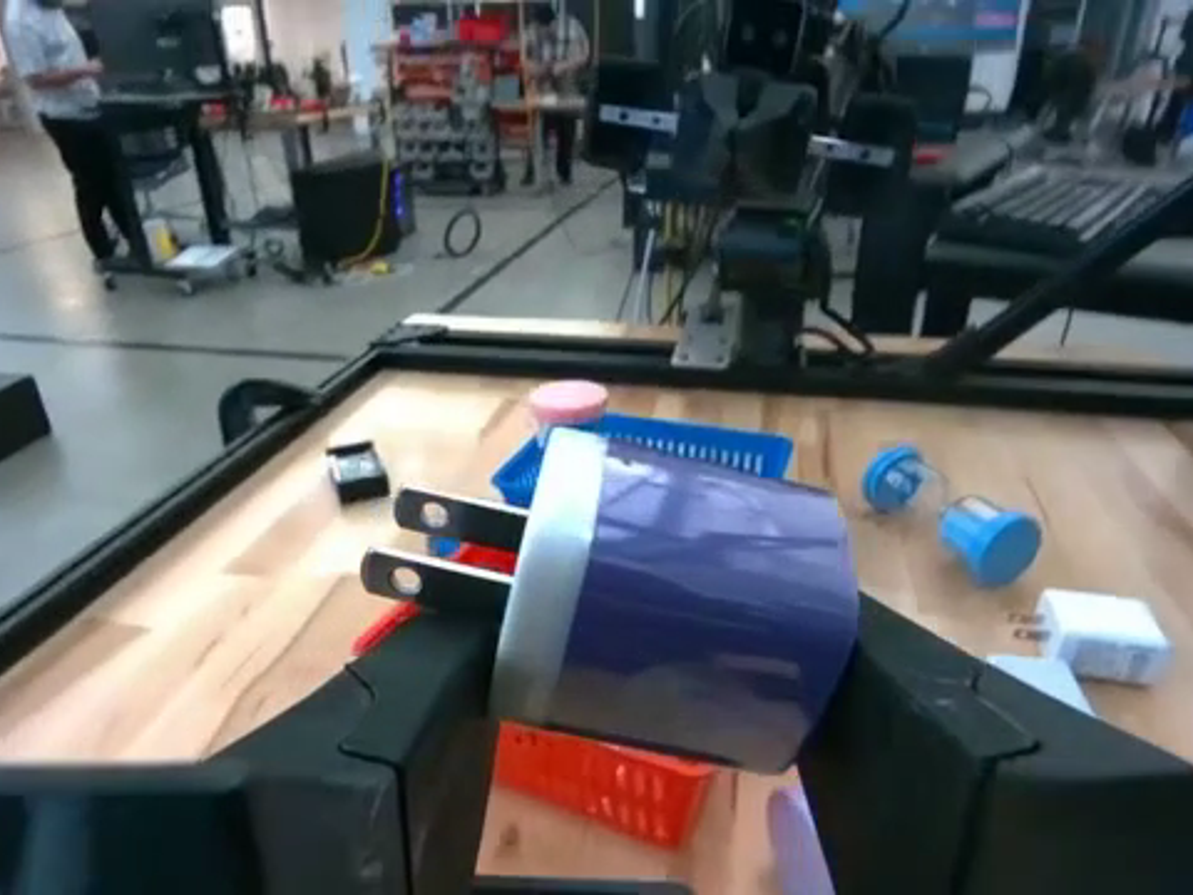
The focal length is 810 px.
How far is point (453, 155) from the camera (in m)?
5.193
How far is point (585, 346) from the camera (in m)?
0.779
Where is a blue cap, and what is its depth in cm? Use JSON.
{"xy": [992, 538], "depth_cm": 42.6}
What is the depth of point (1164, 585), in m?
0.441
